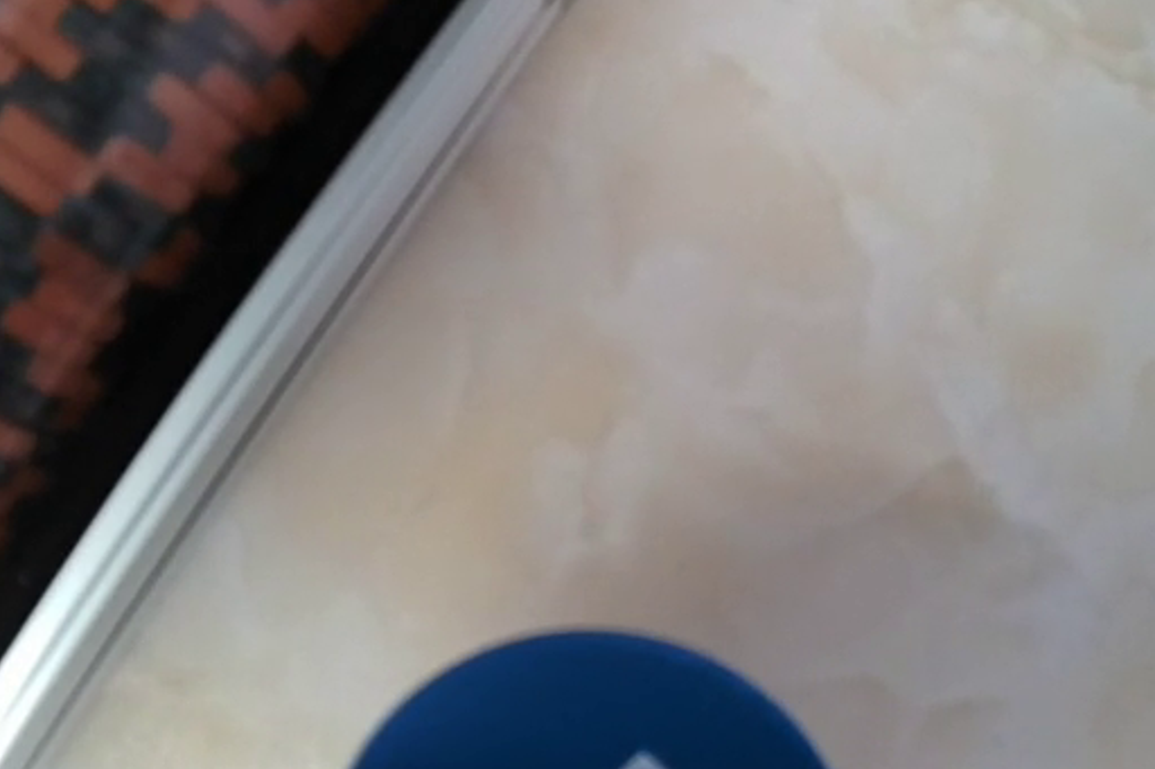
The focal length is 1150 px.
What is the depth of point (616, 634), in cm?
9.7
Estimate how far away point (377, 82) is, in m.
0.112
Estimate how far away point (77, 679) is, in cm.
11.2
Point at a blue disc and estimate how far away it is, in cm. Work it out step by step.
Position in the image: (578, 720)
Edge pixels: (386, 721), (792, 721)
Size in the image = 792 − 386 = 406 px
Actual size ≈ 3.5 cm
Distance from the camera = focal length × actual size / size in the image = 1150 × 3.5 / 406 = 9.9 cm
